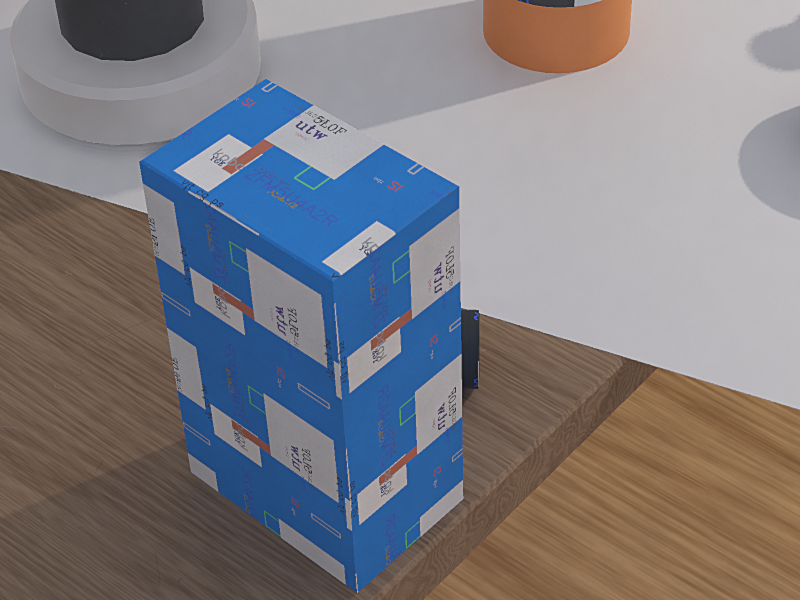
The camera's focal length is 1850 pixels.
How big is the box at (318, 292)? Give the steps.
Real span ≈ 19.0 cm
Edge pixels: (284, 89), (367, 583)
Span in pixels = √((367 − 284)² + (583 − 89)²) = 501 px
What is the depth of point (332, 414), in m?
0.639
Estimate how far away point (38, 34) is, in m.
0.912
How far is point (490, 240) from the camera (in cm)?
84.5
